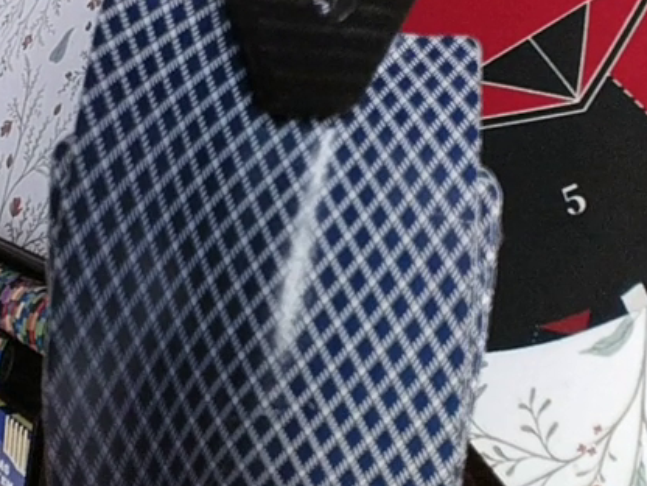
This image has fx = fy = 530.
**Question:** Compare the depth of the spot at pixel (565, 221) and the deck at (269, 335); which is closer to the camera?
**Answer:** The deck at (269, 335).

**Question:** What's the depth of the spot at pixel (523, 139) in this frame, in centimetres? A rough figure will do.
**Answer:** 24 centimetres.

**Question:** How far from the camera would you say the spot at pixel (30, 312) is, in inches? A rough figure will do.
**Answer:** 11 inches.

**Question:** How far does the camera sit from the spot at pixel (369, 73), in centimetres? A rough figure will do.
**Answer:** 7 centimetres.

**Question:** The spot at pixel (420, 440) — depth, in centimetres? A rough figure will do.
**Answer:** 7 centimetres.

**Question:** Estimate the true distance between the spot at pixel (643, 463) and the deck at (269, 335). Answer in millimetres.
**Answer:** 223 millimetres.

